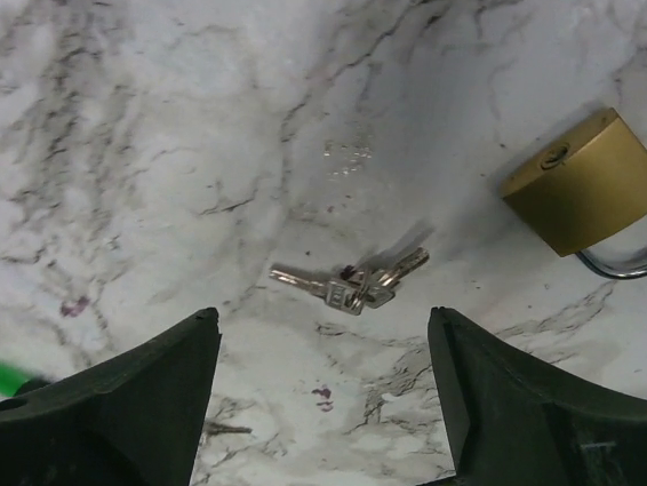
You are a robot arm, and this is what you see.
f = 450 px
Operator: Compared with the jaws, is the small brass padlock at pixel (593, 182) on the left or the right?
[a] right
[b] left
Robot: a
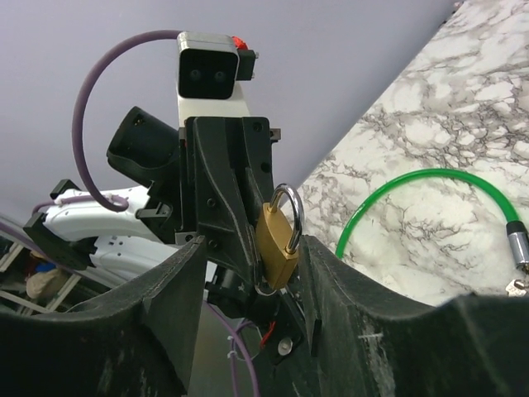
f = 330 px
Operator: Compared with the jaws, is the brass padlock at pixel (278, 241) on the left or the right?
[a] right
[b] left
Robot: a
